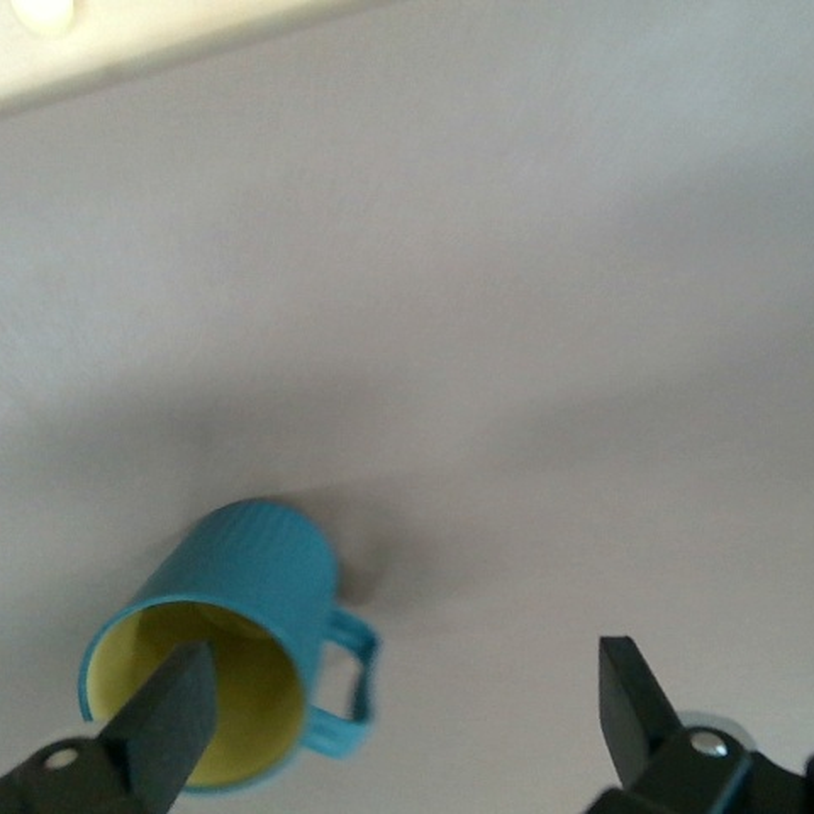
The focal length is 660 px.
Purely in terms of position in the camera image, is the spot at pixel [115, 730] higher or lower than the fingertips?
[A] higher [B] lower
[B] lower
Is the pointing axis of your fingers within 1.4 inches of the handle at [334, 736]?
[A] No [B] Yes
[A] No
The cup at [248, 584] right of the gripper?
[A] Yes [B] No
[B] No
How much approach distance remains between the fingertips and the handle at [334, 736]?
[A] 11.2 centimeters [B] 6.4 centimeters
[B] 6.4 centimeters
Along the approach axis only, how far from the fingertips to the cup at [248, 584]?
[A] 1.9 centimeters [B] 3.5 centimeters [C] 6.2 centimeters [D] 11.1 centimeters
[C] 6.2 centimeters
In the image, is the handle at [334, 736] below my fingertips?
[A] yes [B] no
[A] yes
